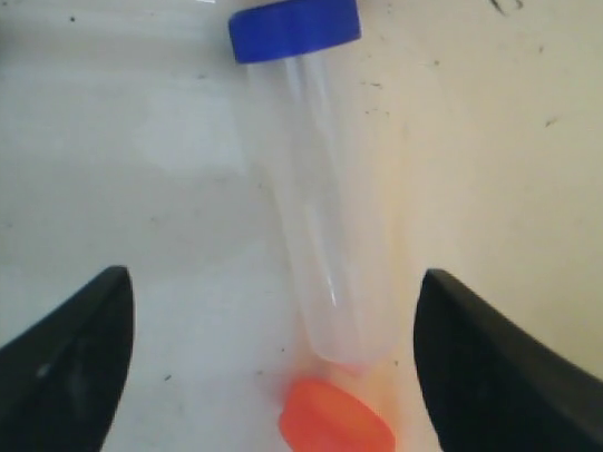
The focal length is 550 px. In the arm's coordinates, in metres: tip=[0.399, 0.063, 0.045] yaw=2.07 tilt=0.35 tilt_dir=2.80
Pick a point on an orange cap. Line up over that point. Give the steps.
Orange cap: pixel (333, 422)
Where the gripper would land: (238, 249)
Offset right in the image ≈ 0.025 m
Offset up in the image ≈ -0.047 m
Image right, in the arm's axes = (cos(yaw), sin(yaw)) = (cos(2.07), sin(2.07)) = (-0.479, 0.878)
Image up, in the arm's axes = (-sin(yaw), cos(yaw)) = (-0.878, -0.479)
Move = offset right × image right + offset up × image up = 0.025 × (-0.479, 0.878) + (-0.047) × (-0.878, -0.479) = (0.029, 0.044) m
New position = tip + move = (0.399, 0.063) + (0.029, 0.044) = (0.428, 0.107) m
Length of the move = √(0.029² + 0.044²) = 0.053 m
Lined up to begin with (within 0.02 m)? 0.053 ≥ 0.02, so no
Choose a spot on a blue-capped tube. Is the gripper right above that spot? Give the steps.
Blue-capped tube: pixel (312, 241)
Where the gripper would land: (238, 249)
Offset right in the image ≈ 0.024 m
Offset up in the image ≈ 0.002 m
Image right, in the arm's axes = (cos(yaw), sin(yaw)) = (cos(2.07), sin(2.07)) = (-0.479, 0.878)
Image up, in the arm's axes = (-sin(yaw), cos(yaw)) = (-0.878, -0.479)
Move = offset right × image right + offset up × image up = 0.024 × (-0.479, 0.878) + 0.002 × (-0.878, -0.479) = (-0.013, 0.020) m
New position = tip + move = (0.399, 0.063) + (-0.013, 0.020) = (0.386, 0.083) m
Length of the move = √((-0.013)² + 0.020²) = 0.024 m
Lined up (within 0.02 m)? 0.024 ≥ 0.02, so no
